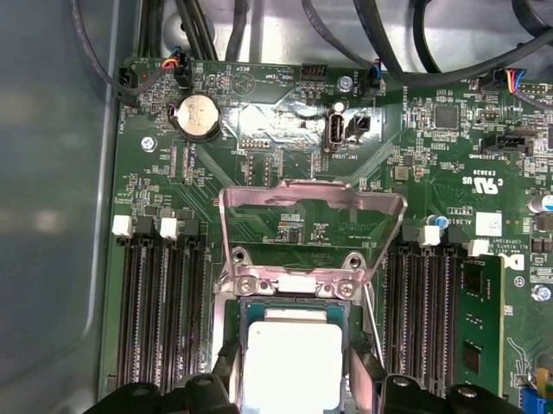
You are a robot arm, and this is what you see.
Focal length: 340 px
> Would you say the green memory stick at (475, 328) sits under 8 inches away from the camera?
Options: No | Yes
Yes
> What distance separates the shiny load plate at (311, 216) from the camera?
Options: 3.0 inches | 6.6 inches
6.6 inches
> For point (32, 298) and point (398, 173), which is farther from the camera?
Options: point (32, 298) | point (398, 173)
point (398, 173)
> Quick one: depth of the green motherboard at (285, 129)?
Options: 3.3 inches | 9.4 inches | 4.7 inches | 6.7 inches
6.7 inches
